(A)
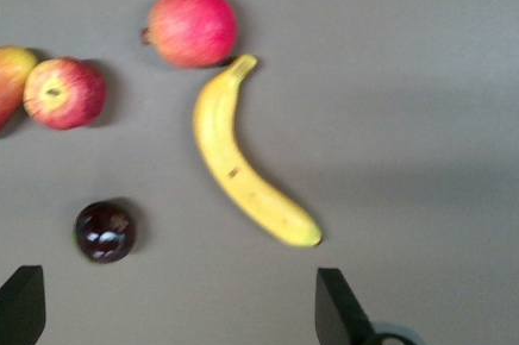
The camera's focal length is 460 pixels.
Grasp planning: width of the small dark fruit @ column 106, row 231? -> approximately 5.6cm
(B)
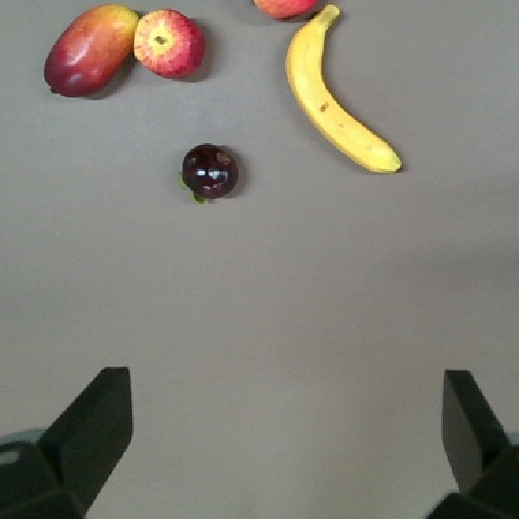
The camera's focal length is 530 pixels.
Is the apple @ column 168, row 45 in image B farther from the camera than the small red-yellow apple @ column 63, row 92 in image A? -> yes
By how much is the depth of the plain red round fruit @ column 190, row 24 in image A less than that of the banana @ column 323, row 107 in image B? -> 17.0cm
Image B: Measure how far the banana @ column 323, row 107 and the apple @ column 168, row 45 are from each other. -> approximately 16.8cm
